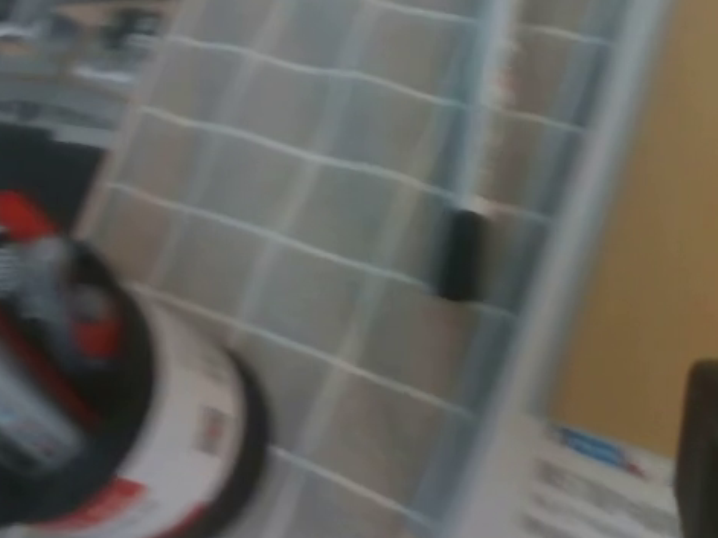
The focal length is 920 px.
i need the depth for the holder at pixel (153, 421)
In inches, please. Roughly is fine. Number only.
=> 11
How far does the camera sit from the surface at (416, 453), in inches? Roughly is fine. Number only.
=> 13
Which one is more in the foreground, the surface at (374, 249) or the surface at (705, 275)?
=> surface at (705, 275)
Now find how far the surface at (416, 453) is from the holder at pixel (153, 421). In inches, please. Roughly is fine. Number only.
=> 4
